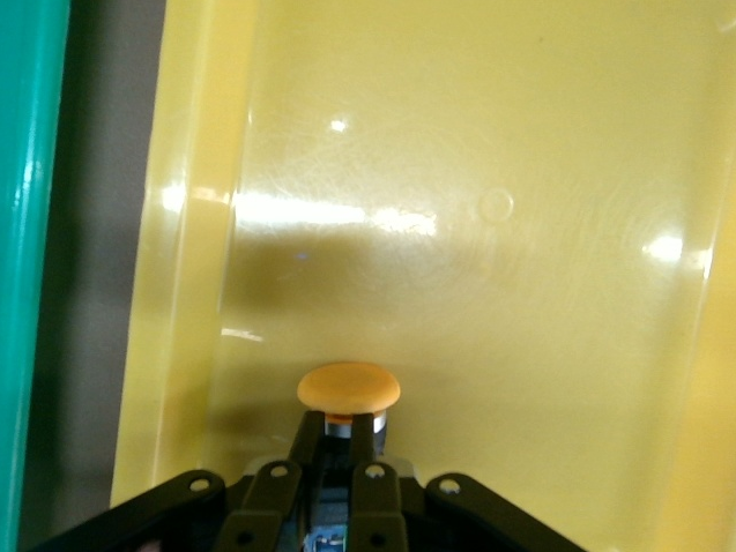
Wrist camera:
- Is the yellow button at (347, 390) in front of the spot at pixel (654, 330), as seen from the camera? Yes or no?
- Yes.
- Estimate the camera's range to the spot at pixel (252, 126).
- Around 17.6cm.
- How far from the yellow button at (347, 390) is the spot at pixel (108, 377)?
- Around 9.7cm.
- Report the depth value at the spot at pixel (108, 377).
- Around 17.8cm.
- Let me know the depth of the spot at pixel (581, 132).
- Around 19.4cm.
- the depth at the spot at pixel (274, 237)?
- Around 18.1cm.
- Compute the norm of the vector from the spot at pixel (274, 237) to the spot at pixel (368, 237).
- Around 3.8cm.
